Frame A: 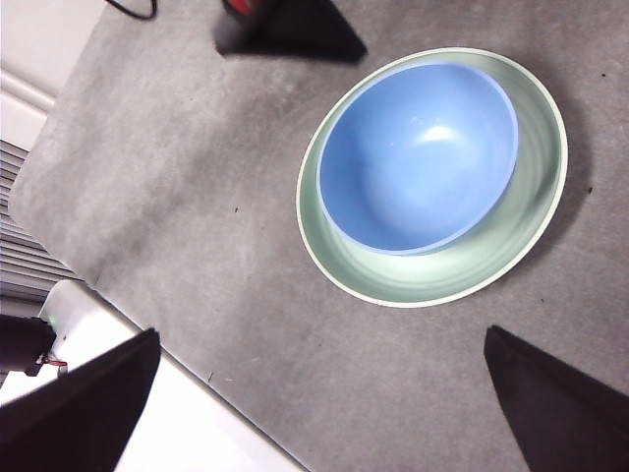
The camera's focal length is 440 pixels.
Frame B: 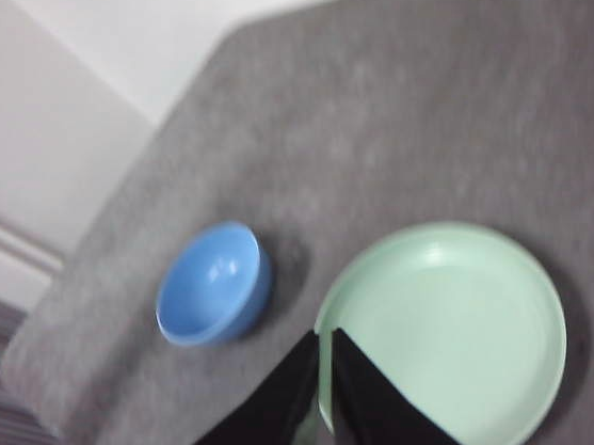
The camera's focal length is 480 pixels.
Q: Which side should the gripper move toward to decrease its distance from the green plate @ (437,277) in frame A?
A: right
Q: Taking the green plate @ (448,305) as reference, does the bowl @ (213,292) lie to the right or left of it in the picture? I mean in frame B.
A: left
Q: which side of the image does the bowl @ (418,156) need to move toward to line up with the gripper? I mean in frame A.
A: left
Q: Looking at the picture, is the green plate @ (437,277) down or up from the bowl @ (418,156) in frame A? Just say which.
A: down
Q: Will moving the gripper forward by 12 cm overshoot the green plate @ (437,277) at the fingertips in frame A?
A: No.
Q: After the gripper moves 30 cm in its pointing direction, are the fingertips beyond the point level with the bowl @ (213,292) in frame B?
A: No.
